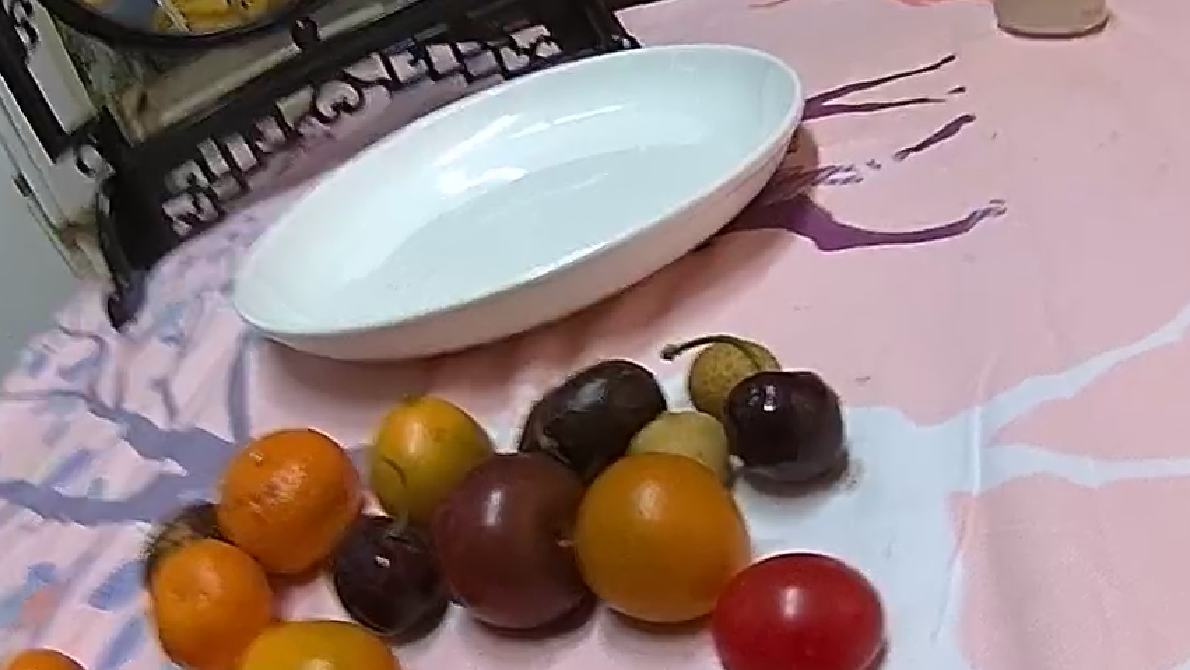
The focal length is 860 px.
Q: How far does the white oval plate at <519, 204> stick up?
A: About 3.7 centimetres.
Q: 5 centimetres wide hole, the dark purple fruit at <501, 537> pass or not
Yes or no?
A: Yes.
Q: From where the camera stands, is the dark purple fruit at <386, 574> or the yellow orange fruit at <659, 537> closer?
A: The yellow orange fruit.
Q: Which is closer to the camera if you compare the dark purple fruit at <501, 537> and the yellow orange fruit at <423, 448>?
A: The dark purple fruit.
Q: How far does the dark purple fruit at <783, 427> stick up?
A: About 2.2 centimetres.
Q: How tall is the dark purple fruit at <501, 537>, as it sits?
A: About 3.1 centimetres.
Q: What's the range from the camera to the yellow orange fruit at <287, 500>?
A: About 23.3 centimetres.
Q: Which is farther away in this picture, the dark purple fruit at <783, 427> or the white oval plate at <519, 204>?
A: The white oval plate.
